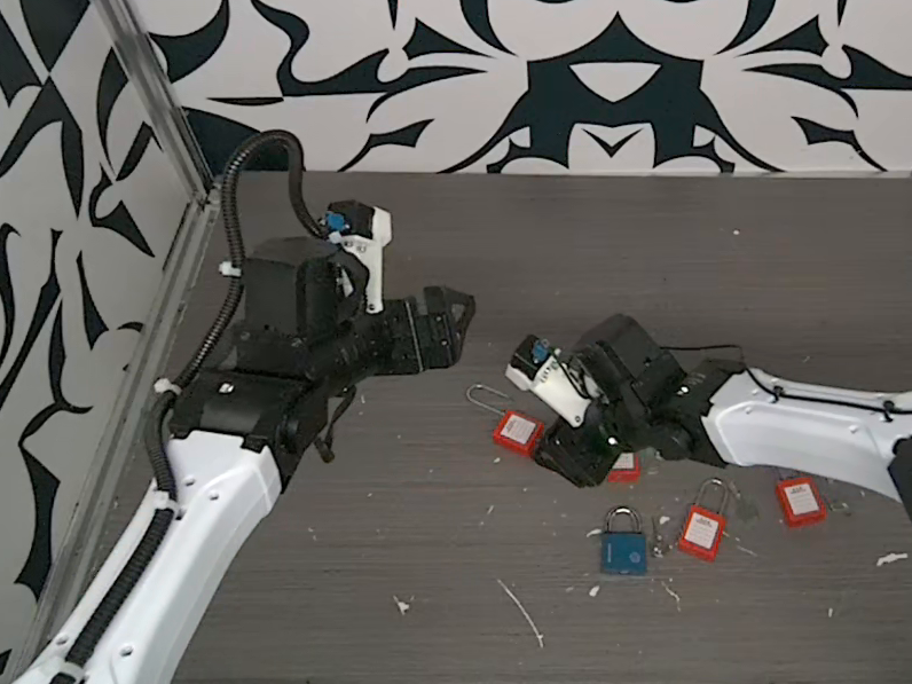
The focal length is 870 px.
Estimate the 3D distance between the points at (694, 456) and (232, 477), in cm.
36.3
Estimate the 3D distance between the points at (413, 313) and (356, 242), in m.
0.074
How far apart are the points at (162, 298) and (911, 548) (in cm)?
101.1
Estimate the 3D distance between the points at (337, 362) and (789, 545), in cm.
52.3
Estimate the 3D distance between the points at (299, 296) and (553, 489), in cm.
44.7
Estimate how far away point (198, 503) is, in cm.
50.0
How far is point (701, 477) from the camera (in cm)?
94.7
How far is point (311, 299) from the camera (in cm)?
61.2
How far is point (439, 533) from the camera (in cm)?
91.4
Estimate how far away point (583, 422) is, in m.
0.831
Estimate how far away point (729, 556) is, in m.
0.897
